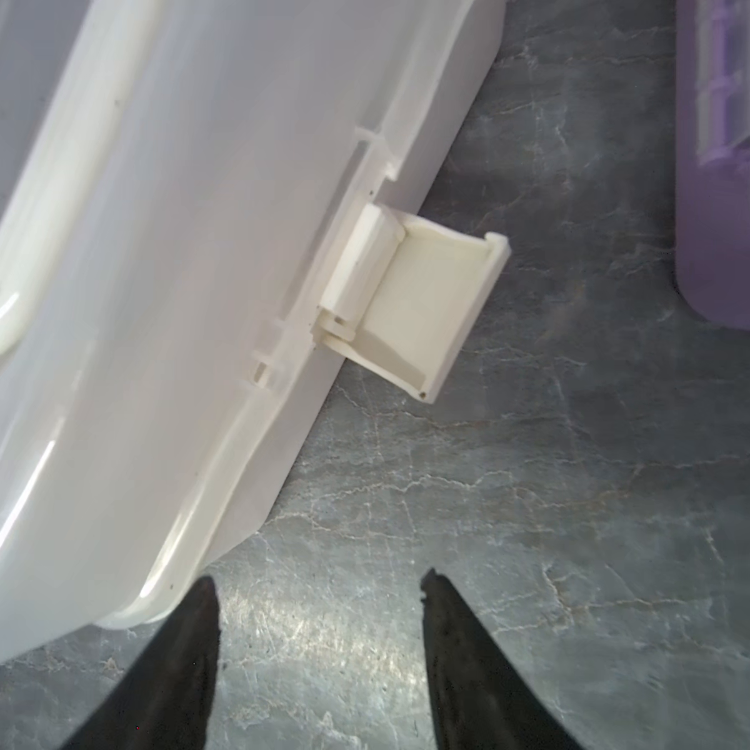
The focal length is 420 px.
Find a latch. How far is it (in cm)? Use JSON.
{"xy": [416, 274], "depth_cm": 12.6}
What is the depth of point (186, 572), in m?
0.130
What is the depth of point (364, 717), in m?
0.178
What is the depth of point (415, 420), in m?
0.181
